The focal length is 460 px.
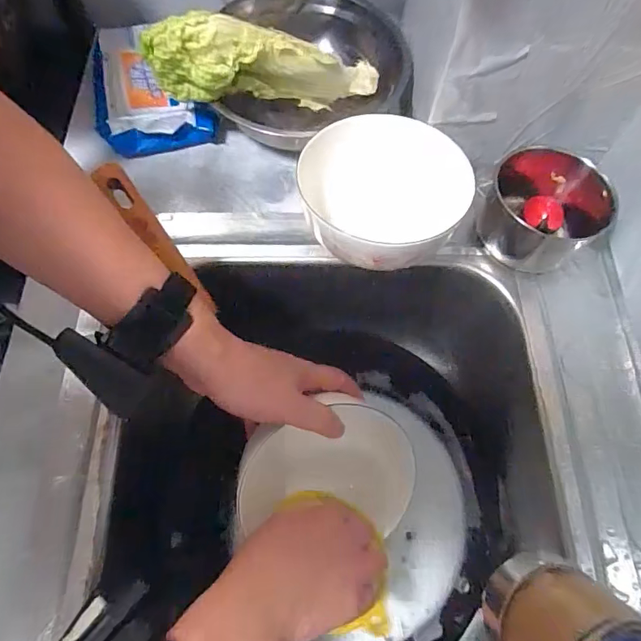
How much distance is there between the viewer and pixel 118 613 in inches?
9.97

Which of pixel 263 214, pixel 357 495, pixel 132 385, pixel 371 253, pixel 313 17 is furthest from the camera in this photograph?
pixel 313 17

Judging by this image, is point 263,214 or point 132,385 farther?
point 263,214

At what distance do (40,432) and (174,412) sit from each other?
0.374 ft

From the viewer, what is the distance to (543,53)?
35.5 centimetres

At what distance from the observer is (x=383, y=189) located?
0.45 metres

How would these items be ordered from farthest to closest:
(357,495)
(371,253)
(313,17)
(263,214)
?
(313,17) → (263,214) → (357,495) → (371,253)

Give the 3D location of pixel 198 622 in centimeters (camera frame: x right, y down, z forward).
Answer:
(-7.0, 17.3, 26.1)

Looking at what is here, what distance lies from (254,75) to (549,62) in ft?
0.87

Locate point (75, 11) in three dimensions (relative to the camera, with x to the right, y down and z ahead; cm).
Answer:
(-30.4, -38.2, 56.3)

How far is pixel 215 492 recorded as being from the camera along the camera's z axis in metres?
0.43

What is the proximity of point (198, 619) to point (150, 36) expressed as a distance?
46.7 centimetres

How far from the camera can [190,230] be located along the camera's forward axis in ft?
1.53

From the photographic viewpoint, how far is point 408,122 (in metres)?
0.42

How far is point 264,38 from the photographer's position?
16.75 inches

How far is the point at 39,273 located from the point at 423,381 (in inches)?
14.87

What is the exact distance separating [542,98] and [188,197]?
35.2cm

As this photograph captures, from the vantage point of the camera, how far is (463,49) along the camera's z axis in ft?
1.15

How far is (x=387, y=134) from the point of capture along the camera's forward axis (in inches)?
16.94

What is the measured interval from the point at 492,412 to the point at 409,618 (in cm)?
21.9

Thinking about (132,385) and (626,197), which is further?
(626,197)

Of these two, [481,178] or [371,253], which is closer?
[371,253]

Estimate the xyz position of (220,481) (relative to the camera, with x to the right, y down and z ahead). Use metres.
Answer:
(-0.095, 0.153, 0.432)
